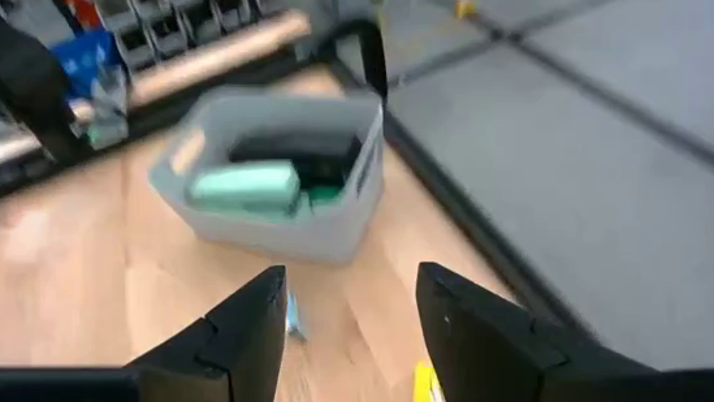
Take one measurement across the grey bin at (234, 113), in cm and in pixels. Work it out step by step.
True size ≈ 15.7 cm
Edges: (262, 249), (269, 92)
Size in the image = √((269 − 262)² + (249 − 92)²) = 157 px
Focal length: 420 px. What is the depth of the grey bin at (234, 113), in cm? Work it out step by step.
Depth = focal length × true size ÷ size in the image = 420 × 15.7 ÷ 157 = 42.0 cm
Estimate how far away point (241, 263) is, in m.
0.395
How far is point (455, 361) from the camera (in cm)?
8.4
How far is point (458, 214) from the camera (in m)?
0.358
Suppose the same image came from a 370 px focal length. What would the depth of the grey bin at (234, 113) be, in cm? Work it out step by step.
Depth = focal length × true size ÷ size in the image = 370 × 15.7 ÷ 157 = 37.0 cm
